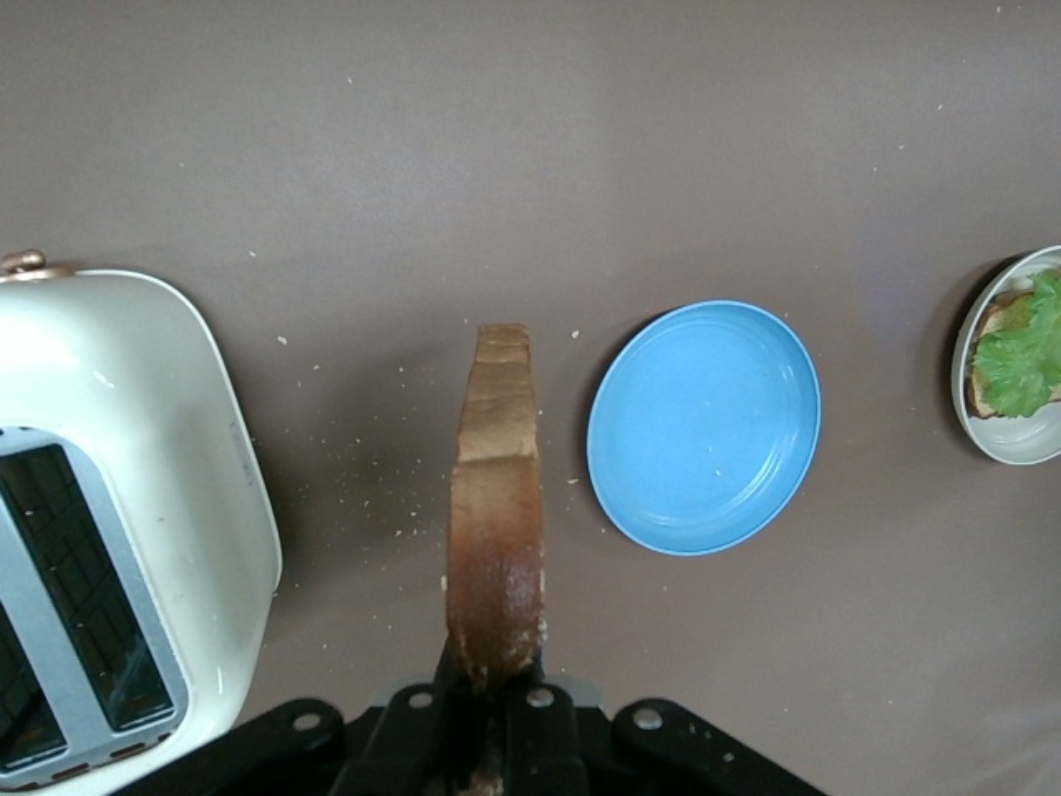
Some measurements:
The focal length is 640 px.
Give your best guess for how wide the slice at [494, 498] is. Report lengths in centimetres. Round it. Digits only.
=> 2
Estimate depth: the slice at [494, 498]. Report lengths in centimetres. Round it. Digits only.
=> 13
